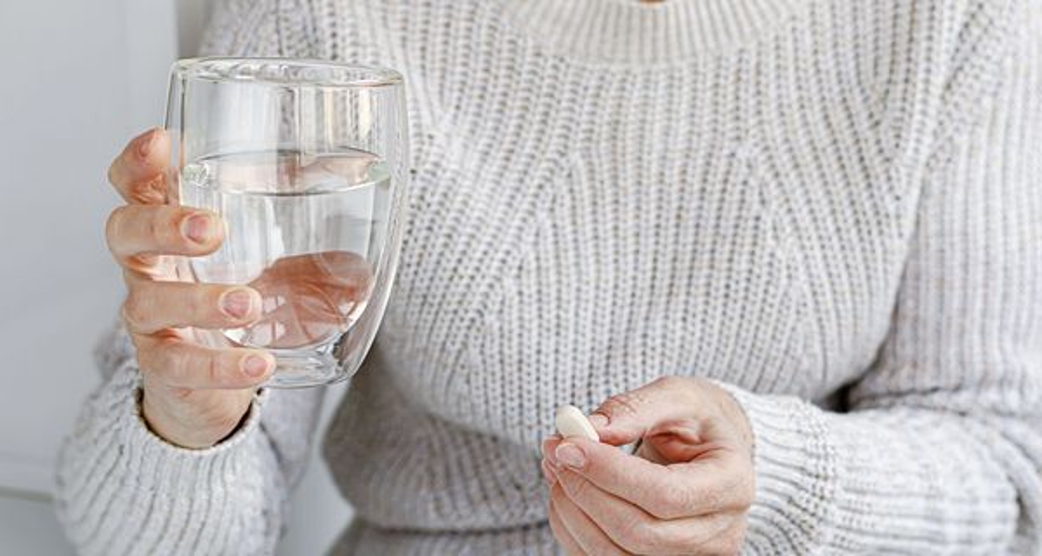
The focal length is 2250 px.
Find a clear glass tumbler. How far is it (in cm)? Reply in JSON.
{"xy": [296, 200], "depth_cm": 80.4}
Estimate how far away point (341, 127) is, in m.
0.803
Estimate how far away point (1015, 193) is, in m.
1.064
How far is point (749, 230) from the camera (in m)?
1.068
